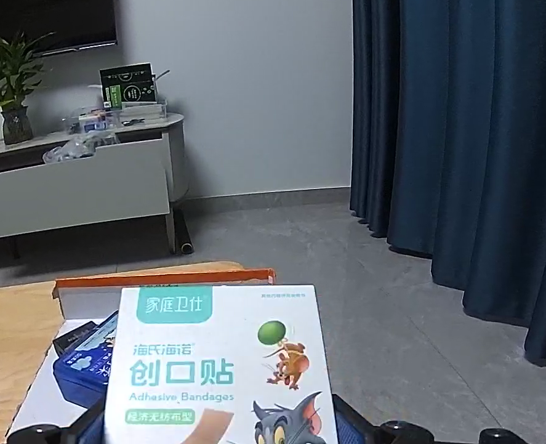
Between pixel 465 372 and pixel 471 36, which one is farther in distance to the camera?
pixel 471 36

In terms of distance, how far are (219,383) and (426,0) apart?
1.436 meters

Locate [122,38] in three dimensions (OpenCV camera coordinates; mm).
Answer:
(-544, -719, 1590)

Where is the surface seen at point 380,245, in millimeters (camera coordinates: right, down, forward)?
(391, 77, 1636)

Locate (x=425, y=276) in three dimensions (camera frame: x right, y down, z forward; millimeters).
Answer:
(486, 161, 1401)

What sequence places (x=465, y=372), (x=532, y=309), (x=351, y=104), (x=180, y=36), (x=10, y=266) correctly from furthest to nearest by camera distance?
(x=351, y=104) → (x=180, y=36) → (x=10, y=266) → (x=532, y=309) → (x=465, y=372)

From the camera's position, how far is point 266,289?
0.148 m

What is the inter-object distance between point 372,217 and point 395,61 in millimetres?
579

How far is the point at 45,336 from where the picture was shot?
16.82 inches

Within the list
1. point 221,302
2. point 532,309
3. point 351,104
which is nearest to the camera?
point 221,302

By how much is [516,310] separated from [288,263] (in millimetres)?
734

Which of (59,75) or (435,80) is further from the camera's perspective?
(59,75)

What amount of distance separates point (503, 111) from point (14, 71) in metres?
1.459

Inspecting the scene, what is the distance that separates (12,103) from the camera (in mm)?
1353

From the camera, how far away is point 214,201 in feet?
6.261

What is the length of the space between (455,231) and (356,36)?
0.831 meters

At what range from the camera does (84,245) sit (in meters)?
1.618

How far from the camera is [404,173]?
147.9 cm

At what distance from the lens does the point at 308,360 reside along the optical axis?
12.9 centimetres

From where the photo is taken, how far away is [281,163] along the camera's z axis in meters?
1.908

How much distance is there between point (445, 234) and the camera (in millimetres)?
1317

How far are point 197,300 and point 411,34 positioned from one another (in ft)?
4.604

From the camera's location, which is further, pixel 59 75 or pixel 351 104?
pixel 351 104
